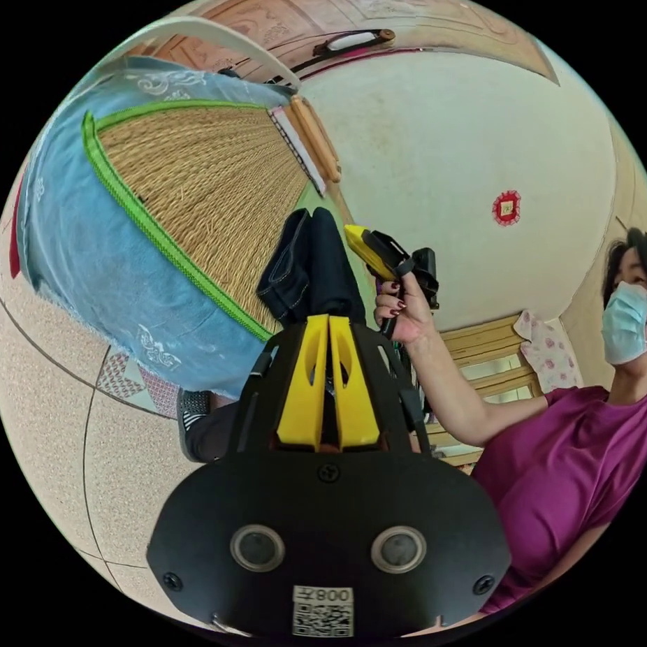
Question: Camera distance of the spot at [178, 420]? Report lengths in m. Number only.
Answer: 0.713

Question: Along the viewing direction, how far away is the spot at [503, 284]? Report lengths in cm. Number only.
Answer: 176.4

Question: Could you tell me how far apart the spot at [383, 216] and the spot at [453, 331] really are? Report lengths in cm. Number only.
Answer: 211.4

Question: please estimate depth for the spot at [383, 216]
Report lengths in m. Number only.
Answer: 1.435

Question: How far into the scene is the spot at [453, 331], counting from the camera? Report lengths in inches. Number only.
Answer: 101.6

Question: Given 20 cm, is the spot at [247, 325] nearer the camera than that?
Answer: no

